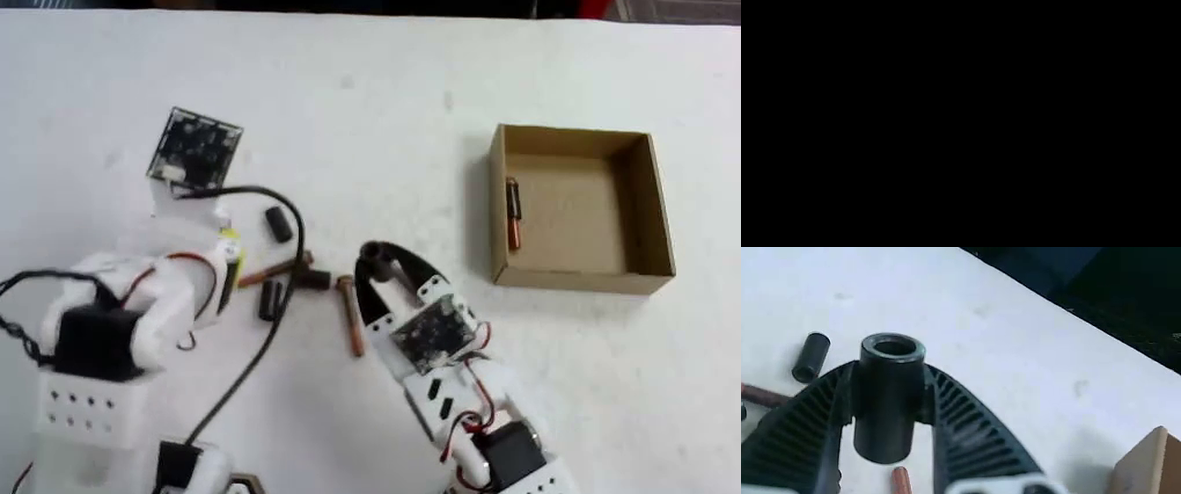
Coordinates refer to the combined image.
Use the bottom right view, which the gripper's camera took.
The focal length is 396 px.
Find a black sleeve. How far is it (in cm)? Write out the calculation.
Location: (888, 412)
Edge pixels: (886, 463), (892, 333)
Apparent size = √((892 − 886)² + (463 − 333)²) = 130 px
Actual size ≈ 4.2 cm
Distance = focal length × actual size / apparent size = 396 × 4.2 / 130 = 12.8 cm
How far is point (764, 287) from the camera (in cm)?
34.2
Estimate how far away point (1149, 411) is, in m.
0.375
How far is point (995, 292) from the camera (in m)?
0.463
